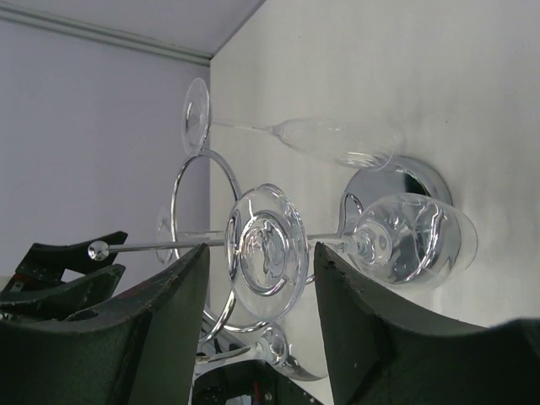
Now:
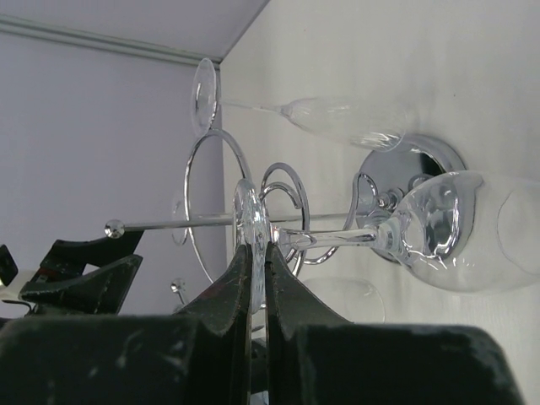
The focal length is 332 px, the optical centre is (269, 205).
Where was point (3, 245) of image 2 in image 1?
out of view
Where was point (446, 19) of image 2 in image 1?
[439, 45]
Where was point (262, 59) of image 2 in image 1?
[254, 61]
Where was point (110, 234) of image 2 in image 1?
[93, 256]
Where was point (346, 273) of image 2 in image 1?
hidden
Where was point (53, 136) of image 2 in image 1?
[33, 126]
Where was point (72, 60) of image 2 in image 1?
[55, 47]
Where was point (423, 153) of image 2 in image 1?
[407, 174]
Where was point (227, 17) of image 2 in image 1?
[220, 14]
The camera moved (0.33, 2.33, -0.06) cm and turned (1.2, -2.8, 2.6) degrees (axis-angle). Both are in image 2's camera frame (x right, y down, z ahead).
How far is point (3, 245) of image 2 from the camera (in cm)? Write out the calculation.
Same point in image 1: out of view, so can't triangulate
Estimated depth ≈ 38.9 cm
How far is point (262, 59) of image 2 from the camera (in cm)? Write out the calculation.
Same point in image 1: (254, 61)
Lens distortion: small
With the camera's turn undone = (254, 61) rotated by (-1.2, 2.8, -2.6) degrees = (264, 70)
Disparity in y = 70 − 59 = 11 px
Pixels from centre = 70 − 205 = -135 px
Depth = (focal length × move down − pixels from centre × move ahead) / disparity = (332 × 2.33 − (-135) × (-0.06)) / 11 = (773.56 − 8.1) / 11 = 765.46 / 11 = 69.6 cm
